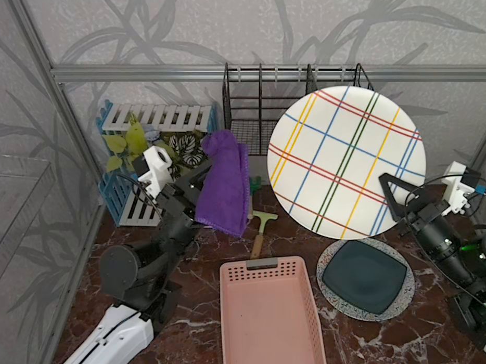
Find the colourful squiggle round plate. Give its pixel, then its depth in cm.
(360, 279), 97.5 cm
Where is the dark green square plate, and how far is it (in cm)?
(364, 276), 97.8 cm
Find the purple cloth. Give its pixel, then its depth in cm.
(223, 199), 51.0 cm
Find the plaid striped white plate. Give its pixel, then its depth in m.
(332, 148), 0.624 m
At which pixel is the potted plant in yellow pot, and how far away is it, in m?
(183, 144), 0.945 m
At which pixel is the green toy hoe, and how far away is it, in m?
(259, 239), 1.064 m
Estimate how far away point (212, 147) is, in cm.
51.1
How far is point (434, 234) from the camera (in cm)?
57.2
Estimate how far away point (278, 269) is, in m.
0.977
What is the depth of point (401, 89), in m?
1.033
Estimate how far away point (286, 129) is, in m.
0.623
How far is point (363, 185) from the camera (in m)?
0.614
